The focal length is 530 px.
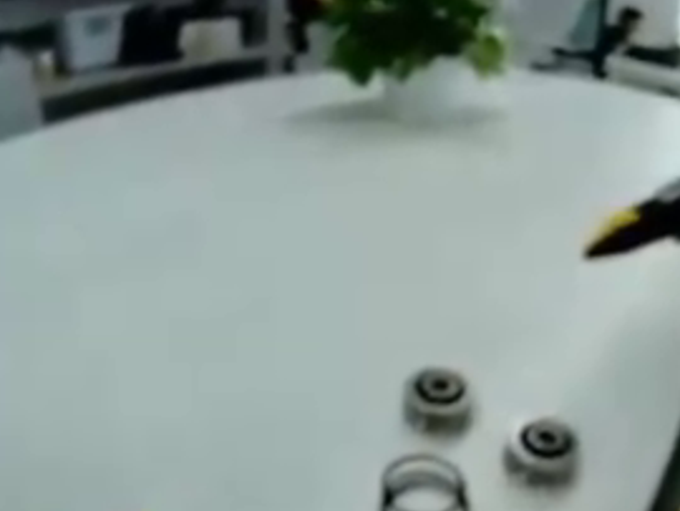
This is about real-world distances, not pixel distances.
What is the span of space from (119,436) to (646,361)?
369 millimetres

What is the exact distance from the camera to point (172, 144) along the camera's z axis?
0.836 m

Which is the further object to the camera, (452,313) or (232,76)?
(232,76)

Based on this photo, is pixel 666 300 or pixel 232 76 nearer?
pixel 666 300

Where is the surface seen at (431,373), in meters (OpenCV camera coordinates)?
(0.055, 0.072, 0.315)

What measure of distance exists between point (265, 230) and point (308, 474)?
0.310 metres

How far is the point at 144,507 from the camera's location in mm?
250

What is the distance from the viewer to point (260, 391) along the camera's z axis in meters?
0.334

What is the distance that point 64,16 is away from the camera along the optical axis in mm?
1958

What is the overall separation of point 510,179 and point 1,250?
0.643m

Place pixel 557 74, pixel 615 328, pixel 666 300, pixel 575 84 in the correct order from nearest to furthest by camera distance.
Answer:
pixel 615 328, pixel 666 300, pixel 575 84, pixel 557 74

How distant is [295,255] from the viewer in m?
0.496

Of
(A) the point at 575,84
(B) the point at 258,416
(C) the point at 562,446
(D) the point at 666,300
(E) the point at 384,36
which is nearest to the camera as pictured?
(C) the point at 562,446

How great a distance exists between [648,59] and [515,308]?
3721 mm

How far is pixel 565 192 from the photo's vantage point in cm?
66.1

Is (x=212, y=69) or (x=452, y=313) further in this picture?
(x=212, y=69)

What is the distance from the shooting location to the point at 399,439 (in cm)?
29.7

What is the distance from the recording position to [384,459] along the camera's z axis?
11.15 inches

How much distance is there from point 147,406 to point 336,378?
12.6 cm

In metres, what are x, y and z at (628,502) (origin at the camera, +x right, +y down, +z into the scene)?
(0.155, 0.136, 0.240)

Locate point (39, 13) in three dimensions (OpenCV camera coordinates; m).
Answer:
(-1.475, -1.151, 2.085)

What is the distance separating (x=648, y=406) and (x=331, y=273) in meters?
0.281

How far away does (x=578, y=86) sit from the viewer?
1.533m
